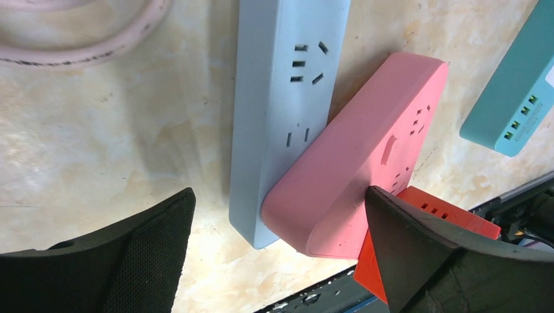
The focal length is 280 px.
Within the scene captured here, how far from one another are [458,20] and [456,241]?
0.578 feet

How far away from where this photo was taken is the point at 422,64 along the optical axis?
15.6 centimetres

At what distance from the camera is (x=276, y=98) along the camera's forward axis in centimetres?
12.0

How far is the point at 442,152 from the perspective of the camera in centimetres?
25.2

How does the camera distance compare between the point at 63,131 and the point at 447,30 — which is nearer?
the point at 63,131

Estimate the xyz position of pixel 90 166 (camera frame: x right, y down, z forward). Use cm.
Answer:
(-9.1, 0.5, 13.4)

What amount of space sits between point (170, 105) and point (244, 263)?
0.129 m

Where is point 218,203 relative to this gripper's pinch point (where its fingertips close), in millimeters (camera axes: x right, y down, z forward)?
(-39, 10, 26)

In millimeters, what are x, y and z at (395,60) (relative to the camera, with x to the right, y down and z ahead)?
(67, -56, 164)

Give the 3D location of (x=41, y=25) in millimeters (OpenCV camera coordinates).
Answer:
(-90, -49, 104)

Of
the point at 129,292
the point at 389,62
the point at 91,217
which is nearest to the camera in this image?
the point at 129,292

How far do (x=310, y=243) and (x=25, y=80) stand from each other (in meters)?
0.133

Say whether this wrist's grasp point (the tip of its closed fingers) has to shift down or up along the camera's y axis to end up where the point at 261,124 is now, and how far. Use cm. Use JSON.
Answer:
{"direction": "up", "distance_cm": 3.3}

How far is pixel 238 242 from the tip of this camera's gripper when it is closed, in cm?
7.0

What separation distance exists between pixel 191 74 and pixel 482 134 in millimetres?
233

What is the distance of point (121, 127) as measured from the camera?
0.132 metres

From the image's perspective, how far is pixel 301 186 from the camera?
13.3cm

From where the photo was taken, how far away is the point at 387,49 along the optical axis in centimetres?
17.6

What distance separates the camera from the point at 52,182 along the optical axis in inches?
5.11

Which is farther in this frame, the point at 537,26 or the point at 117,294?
the point at 537,26

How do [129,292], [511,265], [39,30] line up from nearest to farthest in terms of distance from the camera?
[511,265] < [129,292] < [39,30]

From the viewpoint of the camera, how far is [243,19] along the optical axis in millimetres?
115

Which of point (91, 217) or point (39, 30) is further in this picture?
point (91, 217)

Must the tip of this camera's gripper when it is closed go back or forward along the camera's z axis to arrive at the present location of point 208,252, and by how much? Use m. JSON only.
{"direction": "forward", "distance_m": 0.040}

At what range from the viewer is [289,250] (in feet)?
0.734

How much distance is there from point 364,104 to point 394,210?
0.064 meters

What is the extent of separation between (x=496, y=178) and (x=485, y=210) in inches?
1.91
